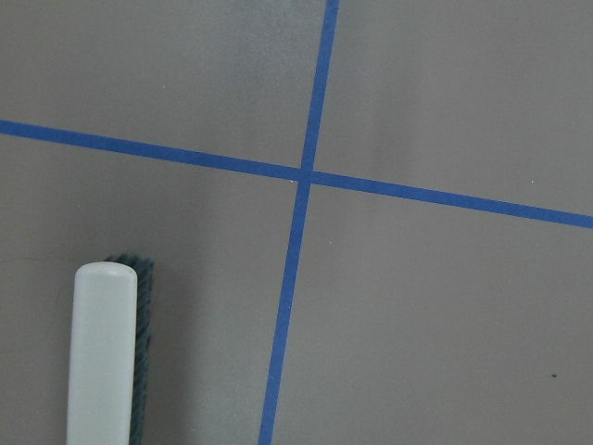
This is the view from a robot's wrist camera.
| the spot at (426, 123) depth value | 0.343 m. |
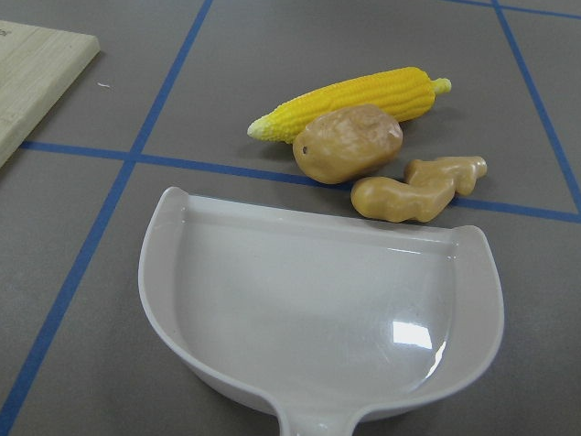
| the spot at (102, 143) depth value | 0.376 m. |
